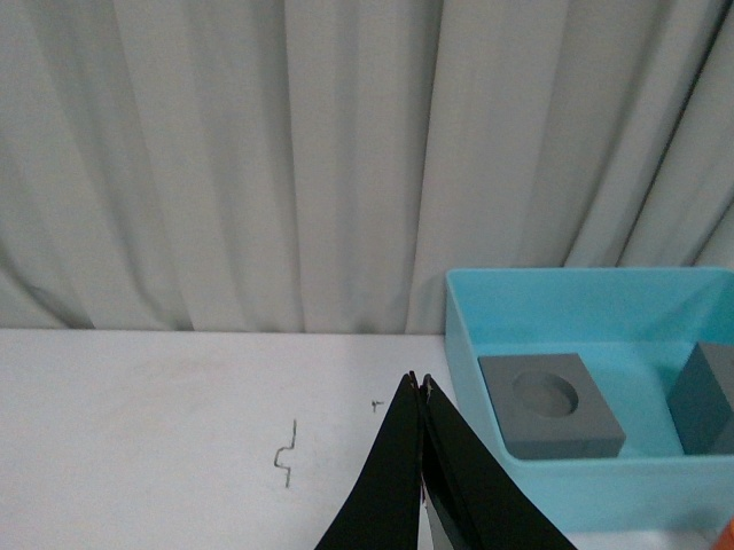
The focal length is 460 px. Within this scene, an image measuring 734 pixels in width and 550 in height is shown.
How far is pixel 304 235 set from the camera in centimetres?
44.7

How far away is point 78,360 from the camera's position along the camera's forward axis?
502 mm

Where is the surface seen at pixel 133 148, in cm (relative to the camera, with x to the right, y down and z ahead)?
(-20.9, -12.0, 40.8)

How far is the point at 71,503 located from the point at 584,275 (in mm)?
515

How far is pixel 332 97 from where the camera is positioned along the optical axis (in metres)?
0.368

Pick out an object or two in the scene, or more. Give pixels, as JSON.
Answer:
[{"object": "box", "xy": [482, 345]}]

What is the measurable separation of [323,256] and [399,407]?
1.263ft

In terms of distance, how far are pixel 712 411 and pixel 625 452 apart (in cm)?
7.8

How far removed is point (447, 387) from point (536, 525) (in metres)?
0.419

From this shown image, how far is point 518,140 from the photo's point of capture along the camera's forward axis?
1.275ft

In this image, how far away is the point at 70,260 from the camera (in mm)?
468

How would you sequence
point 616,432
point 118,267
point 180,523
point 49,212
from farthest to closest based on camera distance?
point 118,267 → point 49,212 → point 180,523 → point 616,432

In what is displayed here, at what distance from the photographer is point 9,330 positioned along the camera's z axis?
542 mm

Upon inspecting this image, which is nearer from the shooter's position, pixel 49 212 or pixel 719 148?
pixel 719 148

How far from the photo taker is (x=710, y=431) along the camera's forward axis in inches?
14.50

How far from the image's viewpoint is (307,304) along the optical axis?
0.507m

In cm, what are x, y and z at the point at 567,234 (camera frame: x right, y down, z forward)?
(20.4, -4.8, 46.4)

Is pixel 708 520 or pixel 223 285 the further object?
pixel 223 285
